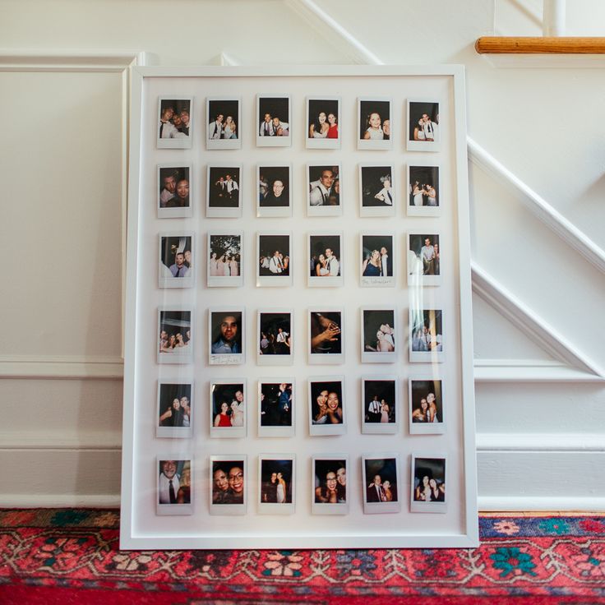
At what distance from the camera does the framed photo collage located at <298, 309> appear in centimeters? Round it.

I'd estimate 103 cm.

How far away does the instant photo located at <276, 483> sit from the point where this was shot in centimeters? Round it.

101 cm or so.

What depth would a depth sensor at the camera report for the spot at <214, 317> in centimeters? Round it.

That's 103 cm.

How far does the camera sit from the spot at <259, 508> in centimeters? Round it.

101 cm or so.

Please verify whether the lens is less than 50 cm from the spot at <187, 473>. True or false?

false

